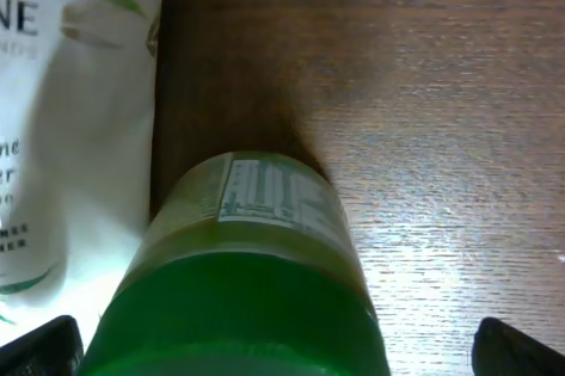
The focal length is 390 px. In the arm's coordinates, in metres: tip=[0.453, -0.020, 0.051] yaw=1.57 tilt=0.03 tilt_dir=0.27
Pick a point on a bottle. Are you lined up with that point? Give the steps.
Bottle: pixel (238, 331)
Where the gripper would land: (272, 222)
Error right in the picture ≈ -0.006 m
Error up in the picture ≈ 0.025 m, after correcting for the viewing angle (in raw pixels, the point is below the landing spot)
Picture right, in the arm's axes = (cos(yaw), sin(yaw)) = (cos(1.57), sin(1.57)) = (0.001, 1.000)
Picture up, in the arm's axes = (-sin(yaw), cos(yaw)) = (-1.000, 0.001)
Move = error right * picture right + error up * picture up = -0.006 * (0.001, 1.000) + 0.025 * (-1.000, 0.001) = (-0.025, -0.006) m
Target = tip + move = (0.453, -0.020) + (-0.025, -0.006) = (0.428, -0.026) m
Length of the move = sqrt((-0.025)^2 + (-0.006)^2) = 0.026 m
Lined up (within 0.02 m)? 0.026 >= 0.02, so no
